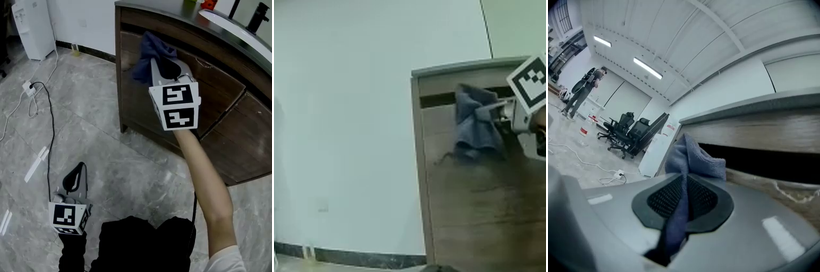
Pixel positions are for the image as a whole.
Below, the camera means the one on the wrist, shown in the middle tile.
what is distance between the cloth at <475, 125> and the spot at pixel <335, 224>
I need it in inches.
40.7 inches

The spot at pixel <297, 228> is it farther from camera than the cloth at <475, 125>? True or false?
true

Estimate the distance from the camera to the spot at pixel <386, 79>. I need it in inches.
44.3 inches

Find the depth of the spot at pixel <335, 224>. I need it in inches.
41.1 inches

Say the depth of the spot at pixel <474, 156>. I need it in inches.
14.6 inches

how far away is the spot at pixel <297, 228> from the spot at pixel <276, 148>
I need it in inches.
23.5 inches

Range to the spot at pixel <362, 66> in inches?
47.1 inches

